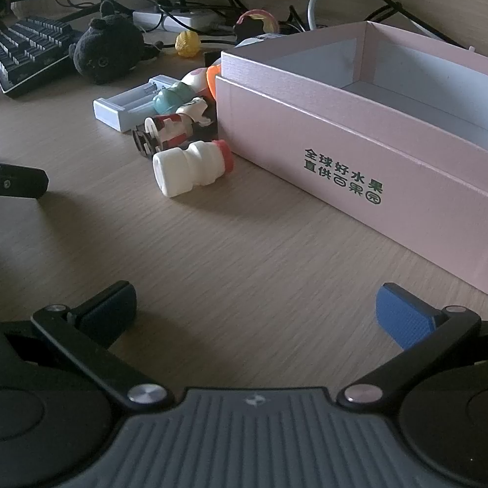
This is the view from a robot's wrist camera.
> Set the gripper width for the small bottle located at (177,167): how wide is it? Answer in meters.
0.023
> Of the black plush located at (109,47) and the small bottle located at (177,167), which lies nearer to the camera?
small bottle
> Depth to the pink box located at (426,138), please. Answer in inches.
5.8
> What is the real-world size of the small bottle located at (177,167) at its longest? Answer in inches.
1.8
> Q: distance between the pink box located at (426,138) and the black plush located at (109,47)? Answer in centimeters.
32.2
